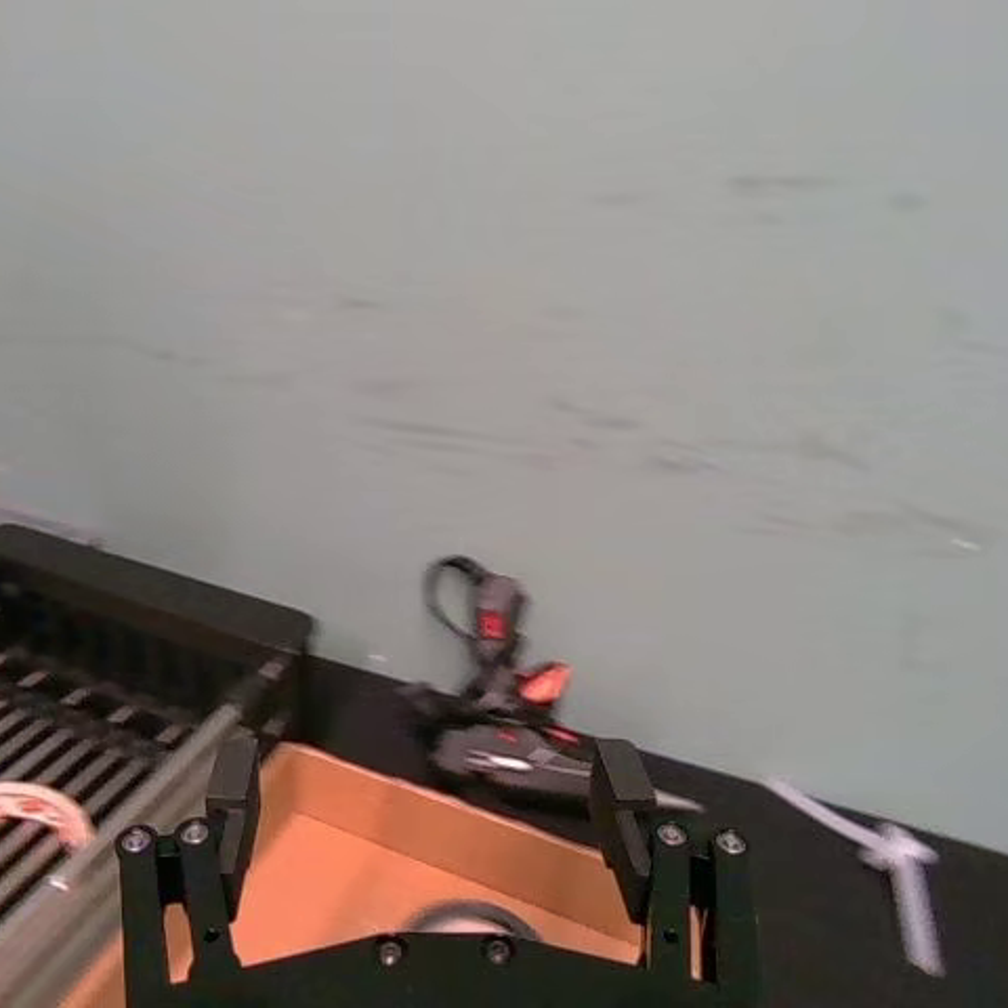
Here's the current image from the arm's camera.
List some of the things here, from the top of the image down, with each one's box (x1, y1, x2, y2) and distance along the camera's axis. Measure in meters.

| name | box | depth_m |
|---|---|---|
| black red power tool | [407, 556, 592, 804] | 0.398 |
| orange box | [65, 743, 643, 1008] | 0.373 |
| white plastic part | [764, 779, 945, 976] | 0.357 |
| metal ring | [403, 901, 540, 941] | 0.313 |

